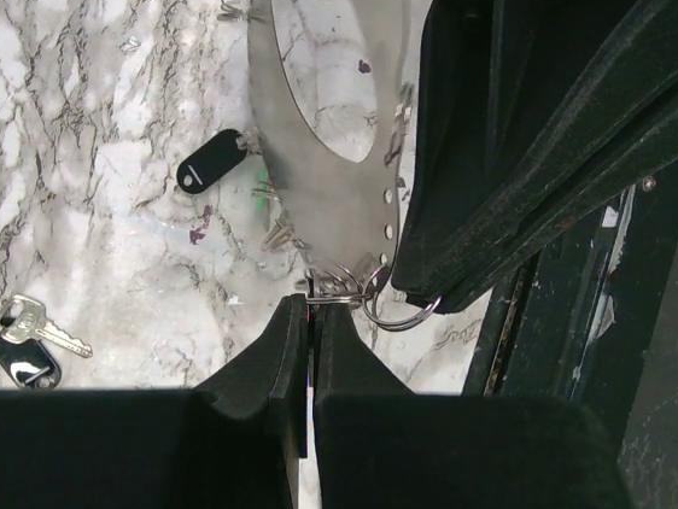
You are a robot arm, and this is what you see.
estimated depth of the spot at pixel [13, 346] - 10in
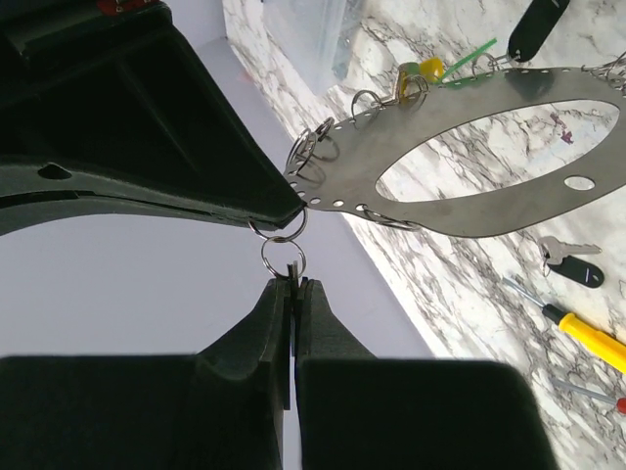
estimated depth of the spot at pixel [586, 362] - 14in
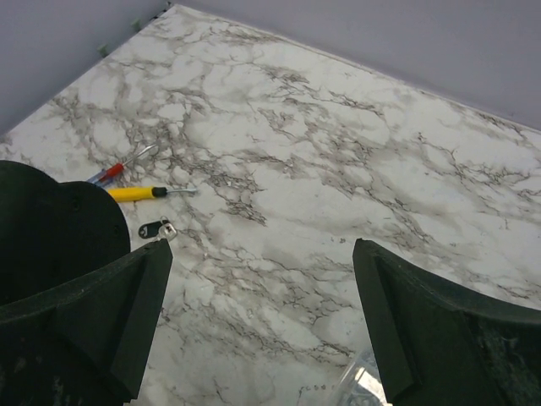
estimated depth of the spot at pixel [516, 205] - 16in
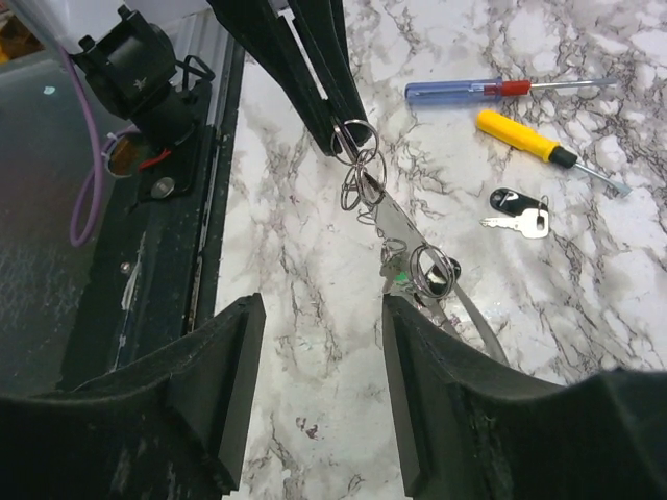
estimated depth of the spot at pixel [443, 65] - 18in
